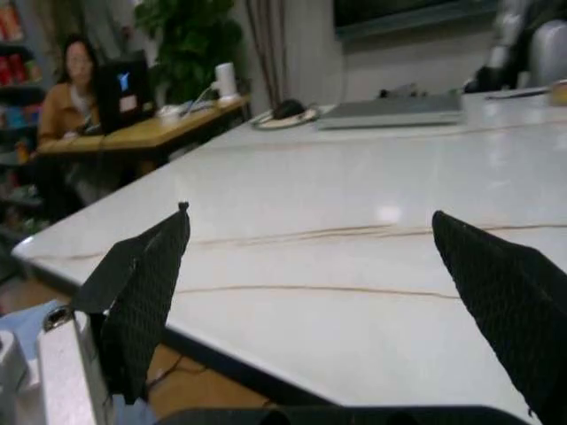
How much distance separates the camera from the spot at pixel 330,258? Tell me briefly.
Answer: About 29.2 cm.
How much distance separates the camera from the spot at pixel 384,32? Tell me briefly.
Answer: About 211.1 cm.
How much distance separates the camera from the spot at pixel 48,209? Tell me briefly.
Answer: About 182.7 cm.
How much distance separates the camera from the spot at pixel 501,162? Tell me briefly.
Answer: About 38.8 cm.
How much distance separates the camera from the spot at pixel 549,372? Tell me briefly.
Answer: About 7.1 cm.
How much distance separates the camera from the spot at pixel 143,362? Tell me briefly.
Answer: About 8.4 cm.
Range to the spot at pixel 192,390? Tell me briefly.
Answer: It's roughly 116.2 cm from the lens.
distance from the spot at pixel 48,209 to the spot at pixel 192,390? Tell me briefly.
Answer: Roughly 143.6 cm in a straight line.
